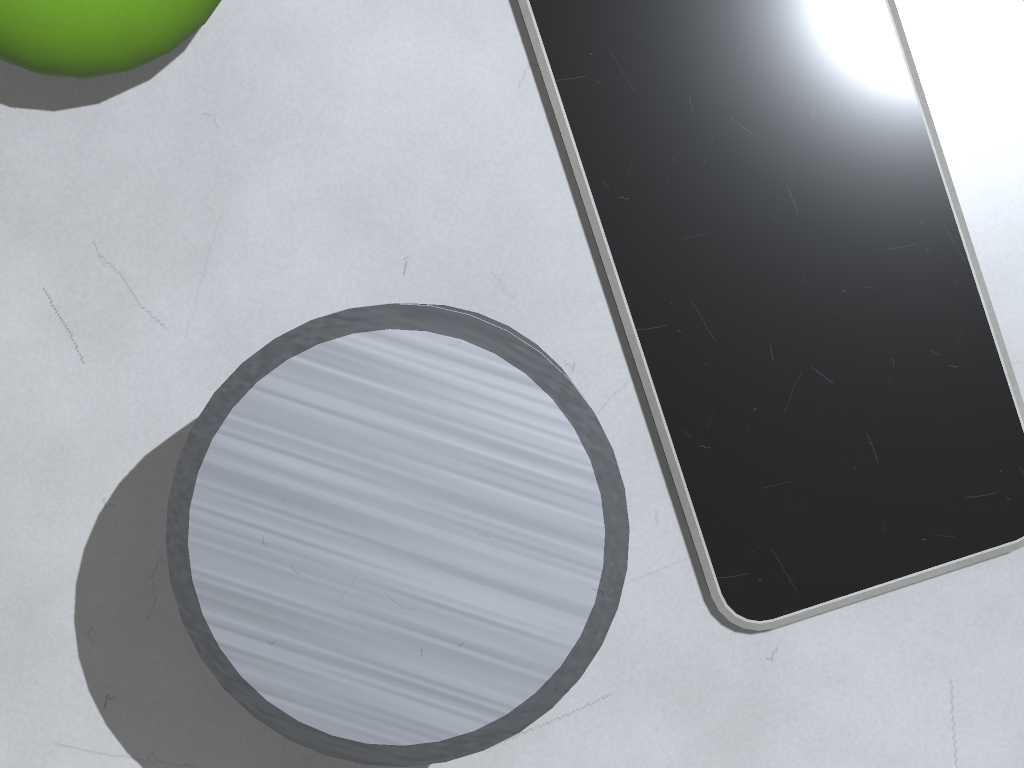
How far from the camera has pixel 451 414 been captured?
0.472 meters

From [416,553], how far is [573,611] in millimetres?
26

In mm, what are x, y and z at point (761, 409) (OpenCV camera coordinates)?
(48, 5, 574)

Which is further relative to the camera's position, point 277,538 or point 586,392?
point 586,392

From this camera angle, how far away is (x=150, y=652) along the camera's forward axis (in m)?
0.584

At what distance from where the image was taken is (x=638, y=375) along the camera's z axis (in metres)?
0.582

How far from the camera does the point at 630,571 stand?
22.96 inches

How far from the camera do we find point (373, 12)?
58.0cm

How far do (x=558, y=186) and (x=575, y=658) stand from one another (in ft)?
0.441

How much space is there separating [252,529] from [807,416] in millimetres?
142

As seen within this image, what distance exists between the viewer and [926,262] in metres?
0.573

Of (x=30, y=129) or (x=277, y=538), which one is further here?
(x=30, y=129)

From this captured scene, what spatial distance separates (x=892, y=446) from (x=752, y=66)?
0.255 feet

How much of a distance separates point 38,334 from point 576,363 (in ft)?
0.344

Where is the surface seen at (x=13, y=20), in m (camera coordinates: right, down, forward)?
(-0.089, -0.065, 0.531)

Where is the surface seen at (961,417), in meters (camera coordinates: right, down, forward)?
(0.086, 0.006, 0.574)

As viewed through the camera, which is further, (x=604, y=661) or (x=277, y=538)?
(x=604, y=661)

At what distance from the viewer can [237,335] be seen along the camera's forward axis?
582 millimetres

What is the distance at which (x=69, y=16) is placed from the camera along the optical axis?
0.529 meters

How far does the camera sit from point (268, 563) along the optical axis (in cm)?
47.3

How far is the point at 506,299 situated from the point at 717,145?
0.166ft
